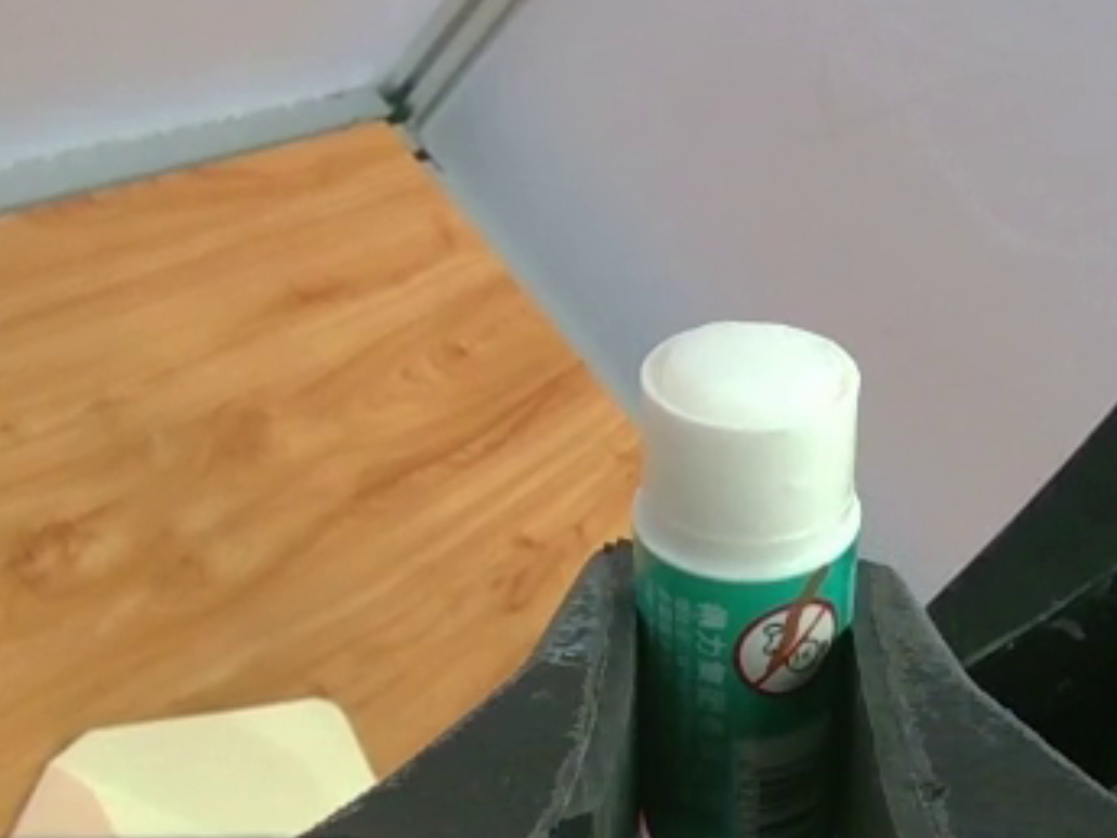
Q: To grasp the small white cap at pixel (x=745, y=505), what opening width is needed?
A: 17 mm.
